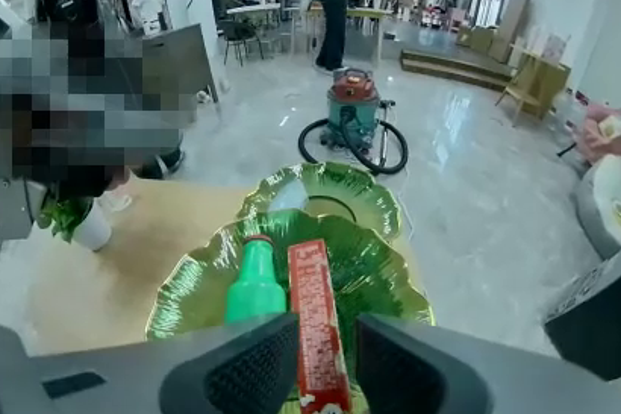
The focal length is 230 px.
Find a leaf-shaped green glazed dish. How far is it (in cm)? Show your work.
Pixel: (332, 187)
Edges: (260, 185), (399, 207)
Apparent span = √((399 - 260)² + (207 - 185)²) = 141 px
Actual span ≈ 18.8 cm
Distance = focal length · actual span / apparent span = 230 · 18.8 / 141 = 30.7 cm
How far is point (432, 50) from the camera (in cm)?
303.1
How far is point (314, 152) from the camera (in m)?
1.439
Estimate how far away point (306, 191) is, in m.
0.320
